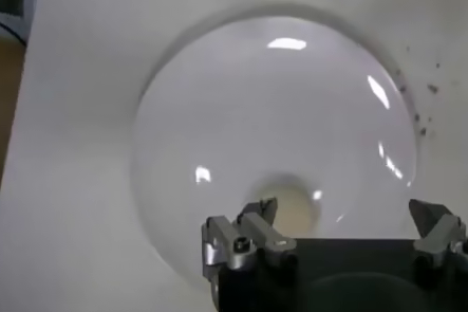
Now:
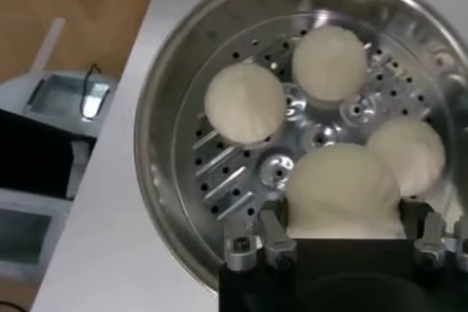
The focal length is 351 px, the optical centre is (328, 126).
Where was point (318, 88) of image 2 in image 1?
out of view
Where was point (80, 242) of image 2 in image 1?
out of view
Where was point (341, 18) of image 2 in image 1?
out of view
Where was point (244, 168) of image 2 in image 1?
out of view
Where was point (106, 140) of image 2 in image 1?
out of view
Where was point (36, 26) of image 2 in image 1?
out of view
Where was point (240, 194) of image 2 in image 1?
out of view
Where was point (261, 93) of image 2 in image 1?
out of view
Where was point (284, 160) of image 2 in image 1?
out of view
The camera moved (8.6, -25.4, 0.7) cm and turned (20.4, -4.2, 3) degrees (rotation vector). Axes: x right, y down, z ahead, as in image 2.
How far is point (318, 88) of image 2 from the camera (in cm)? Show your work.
Match in image 1: out of view, so can't triangulate
Depth by eye ≈ 34.1 cm
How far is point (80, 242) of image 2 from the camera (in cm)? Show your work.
Match in image 1: out of view, so can't triangulate
Depth by eye ≈ 43.5 cm
